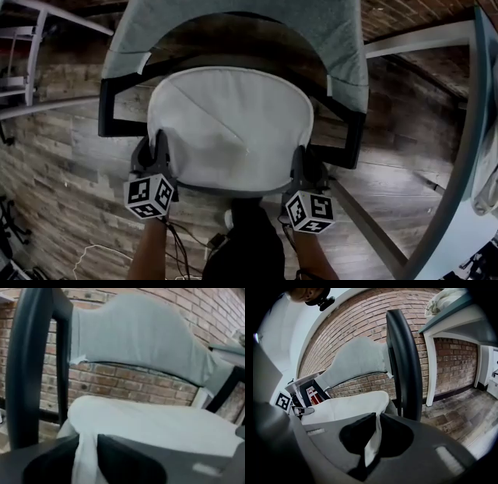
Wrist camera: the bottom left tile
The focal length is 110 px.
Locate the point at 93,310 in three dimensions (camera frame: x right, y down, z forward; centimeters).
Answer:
(-5.9, -17.9, 22.2)

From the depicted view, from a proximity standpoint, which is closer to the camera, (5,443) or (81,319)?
(81,319)

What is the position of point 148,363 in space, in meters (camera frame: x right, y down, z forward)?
(0.091, -0.080, 0.396)

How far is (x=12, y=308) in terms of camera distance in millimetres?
317

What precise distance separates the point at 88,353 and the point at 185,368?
33.9 centimetres

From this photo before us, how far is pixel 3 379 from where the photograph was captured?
44.2 cm

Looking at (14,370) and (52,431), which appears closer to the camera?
(14,370)

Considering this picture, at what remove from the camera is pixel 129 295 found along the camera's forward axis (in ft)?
1.026

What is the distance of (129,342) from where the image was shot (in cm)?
34.1

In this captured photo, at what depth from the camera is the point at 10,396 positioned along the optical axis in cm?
5.3

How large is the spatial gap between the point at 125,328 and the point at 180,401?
667 millimetres

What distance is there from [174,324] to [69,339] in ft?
1.256

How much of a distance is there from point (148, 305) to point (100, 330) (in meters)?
0.220

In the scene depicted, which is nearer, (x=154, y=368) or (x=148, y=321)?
(x=148, y=321)

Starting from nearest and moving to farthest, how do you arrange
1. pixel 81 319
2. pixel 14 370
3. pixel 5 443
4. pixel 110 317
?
pixel 14 370 < pixel 81 319 < pixel 110 317 < pixel 5 443

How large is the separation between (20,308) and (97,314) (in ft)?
0.727

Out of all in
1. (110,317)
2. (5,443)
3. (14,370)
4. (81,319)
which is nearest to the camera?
(14,370)

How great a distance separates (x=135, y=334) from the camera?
1.124 ft

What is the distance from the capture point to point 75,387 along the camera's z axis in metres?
0.575

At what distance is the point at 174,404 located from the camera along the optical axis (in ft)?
2.554

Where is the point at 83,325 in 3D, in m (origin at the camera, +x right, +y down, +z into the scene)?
(-0.070, -0.119, 0.188)

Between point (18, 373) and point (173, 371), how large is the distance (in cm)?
44.0

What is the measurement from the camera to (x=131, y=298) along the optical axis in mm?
315
